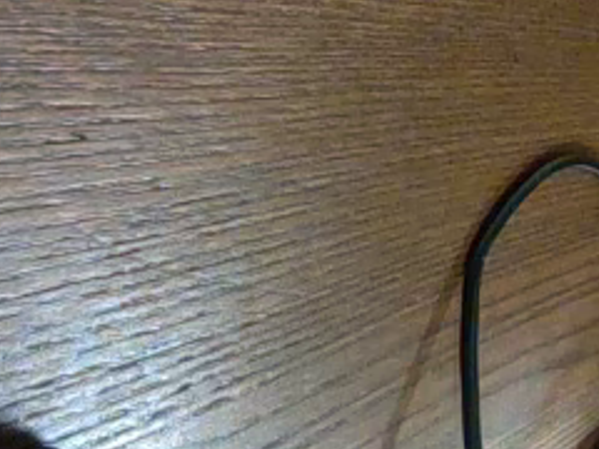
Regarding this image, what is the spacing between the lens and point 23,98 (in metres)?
0.09

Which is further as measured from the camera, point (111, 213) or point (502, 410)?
point (502, 410)

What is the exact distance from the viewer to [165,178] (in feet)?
0.35

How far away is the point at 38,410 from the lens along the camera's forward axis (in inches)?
4.05

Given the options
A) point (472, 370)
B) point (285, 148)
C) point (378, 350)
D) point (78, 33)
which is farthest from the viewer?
point (472, 370)

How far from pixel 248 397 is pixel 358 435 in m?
0.03

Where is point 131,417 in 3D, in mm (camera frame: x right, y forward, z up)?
(-21, 112, -25)

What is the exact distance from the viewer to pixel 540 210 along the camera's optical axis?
0.581 ft

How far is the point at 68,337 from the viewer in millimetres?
103

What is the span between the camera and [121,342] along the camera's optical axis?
0.11 m

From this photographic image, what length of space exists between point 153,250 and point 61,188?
0.01 metres

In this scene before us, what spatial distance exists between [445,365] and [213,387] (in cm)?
6.0

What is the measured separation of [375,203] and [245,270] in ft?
0.09

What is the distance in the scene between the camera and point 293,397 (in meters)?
0.13

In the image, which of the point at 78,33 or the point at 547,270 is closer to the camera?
the point at 78,33

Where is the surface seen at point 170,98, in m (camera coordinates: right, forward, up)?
(-0.015, 0.104, 0.015)

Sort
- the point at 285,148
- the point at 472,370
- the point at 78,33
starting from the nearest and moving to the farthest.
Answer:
1. the point at 78,33
2. the point at 285,148
3. the point at 472,370

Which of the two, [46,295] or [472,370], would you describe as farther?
[472,370]

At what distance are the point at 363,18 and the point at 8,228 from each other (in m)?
0.06

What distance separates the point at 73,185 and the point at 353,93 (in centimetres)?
4.5

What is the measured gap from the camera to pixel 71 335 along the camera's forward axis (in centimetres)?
10.3

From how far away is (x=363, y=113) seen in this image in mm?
128

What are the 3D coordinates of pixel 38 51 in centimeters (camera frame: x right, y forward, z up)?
(-2.6, 9.2, 1.8)
